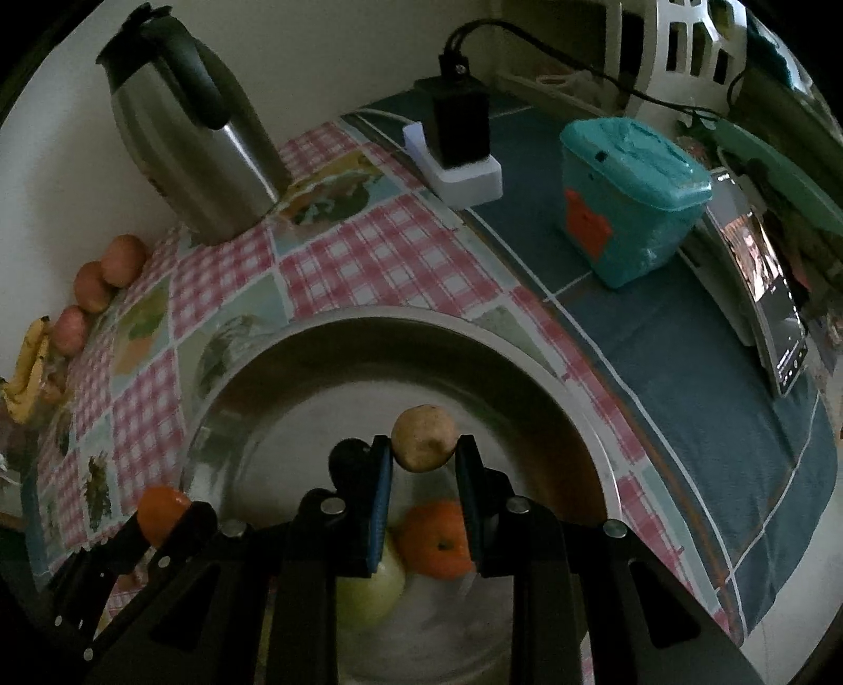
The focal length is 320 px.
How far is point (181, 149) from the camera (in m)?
0.176
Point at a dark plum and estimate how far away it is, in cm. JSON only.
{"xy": [347, 458], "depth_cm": 14.7}
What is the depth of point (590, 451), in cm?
11.7
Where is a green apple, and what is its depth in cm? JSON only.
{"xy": [368, 589], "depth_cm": 10.8}
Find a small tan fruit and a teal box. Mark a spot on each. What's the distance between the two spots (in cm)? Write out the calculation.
Small tan fruit: pixel (425, 437), depth ≈ 11.2 cm
Teal box: pixel (626, 200), depth ≈ 12.1 cm
Offset across the image ≈ 14.6 cm
Depth offset = 12.1 − 11.2 = 0.9 cm
Total distance = √(offset across the image² + depth offset²) = √(14.6² + 0.9²) = 14.6 cm
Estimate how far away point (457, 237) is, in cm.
21.5
